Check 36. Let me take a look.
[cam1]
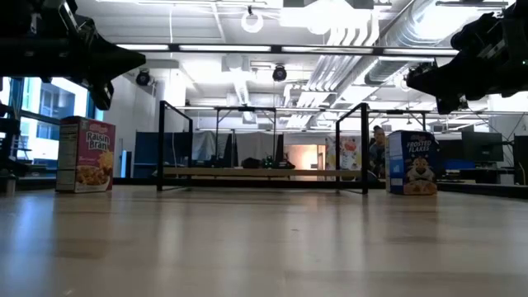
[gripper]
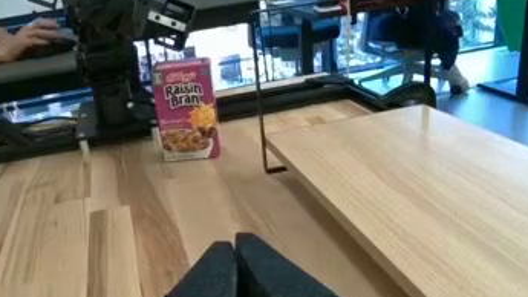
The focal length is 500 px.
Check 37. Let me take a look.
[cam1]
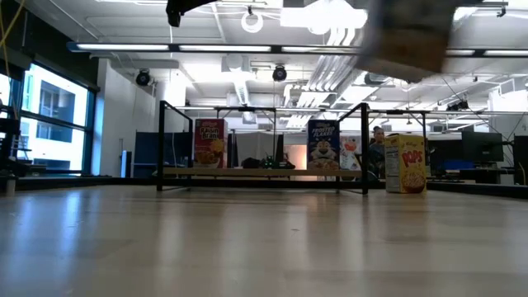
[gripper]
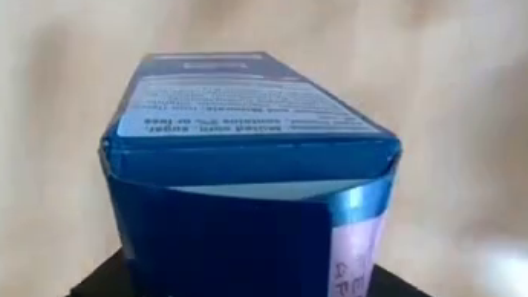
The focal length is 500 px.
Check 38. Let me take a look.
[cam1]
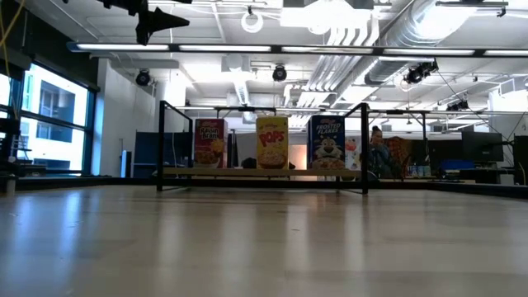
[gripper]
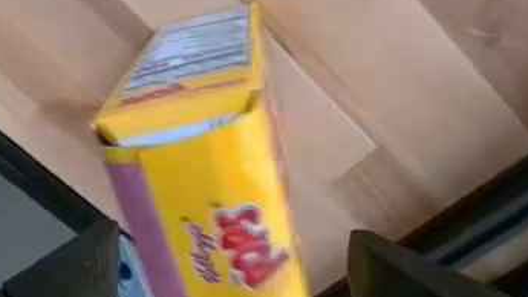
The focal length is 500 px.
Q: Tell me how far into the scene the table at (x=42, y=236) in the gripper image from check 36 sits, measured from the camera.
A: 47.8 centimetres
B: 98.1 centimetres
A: A
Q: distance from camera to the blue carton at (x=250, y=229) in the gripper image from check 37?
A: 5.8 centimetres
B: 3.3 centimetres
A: A
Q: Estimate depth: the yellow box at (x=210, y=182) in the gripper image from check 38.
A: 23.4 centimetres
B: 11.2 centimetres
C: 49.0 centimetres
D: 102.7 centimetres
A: B
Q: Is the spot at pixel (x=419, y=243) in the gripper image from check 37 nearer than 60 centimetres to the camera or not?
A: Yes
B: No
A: A
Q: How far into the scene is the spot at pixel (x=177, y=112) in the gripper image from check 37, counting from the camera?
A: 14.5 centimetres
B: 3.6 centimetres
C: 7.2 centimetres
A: C
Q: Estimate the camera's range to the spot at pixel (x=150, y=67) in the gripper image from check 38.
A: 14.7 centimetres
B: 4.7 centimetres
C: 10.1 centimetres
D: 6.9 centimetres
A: A
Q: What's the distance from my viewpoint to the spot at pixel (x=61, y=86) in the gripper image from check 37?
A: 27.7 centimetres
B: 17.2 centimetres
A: A
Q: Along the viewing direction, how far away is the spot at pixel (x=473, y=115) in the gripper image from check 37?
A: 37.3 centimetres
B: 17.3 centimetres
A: A
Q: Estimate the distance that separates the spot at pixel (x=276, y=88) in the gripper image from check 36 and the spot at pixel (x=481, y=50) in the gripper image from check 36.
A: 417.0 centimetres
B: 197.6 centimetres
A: A
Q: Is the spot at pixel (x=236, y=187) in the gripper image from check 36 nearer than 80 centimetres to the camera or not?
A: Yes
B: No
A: A
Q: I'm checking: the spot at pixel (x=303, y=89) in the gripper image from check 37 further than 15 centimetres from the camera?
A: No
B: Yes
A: A
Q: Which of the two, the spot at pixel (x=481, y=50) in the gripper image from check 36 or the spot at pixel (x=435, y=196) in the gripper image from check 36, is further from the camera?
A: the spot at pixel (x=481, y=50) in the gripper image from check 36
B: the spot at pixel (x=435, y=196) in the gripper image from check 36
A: A
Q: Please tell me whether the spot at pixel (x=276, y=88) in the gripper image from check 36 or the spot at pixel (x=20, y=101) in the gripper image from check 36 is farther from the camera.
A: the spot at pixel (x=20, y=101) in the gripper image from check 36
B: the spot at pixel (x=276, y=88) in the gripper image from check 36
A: A
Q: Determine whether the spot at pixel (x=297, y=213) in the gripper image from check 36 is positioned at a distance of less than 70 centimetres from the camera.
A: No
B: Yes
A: B
